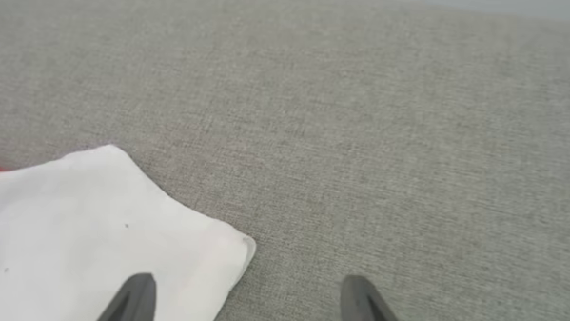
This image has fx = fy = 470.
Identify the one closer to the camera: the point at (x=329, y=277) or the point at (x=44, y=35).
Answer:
the point at (x=329, y=277)
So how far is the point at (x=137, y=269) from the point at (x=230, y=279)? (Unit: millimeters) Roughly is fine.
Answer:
about 34 millimeters
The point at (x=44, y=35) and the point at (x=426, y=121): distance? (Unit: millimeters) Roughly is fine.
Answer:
about 218 millimeters
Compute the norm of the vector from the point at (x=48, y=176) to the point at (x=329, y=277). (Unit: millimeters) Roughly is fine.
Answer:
about 109 millimeters
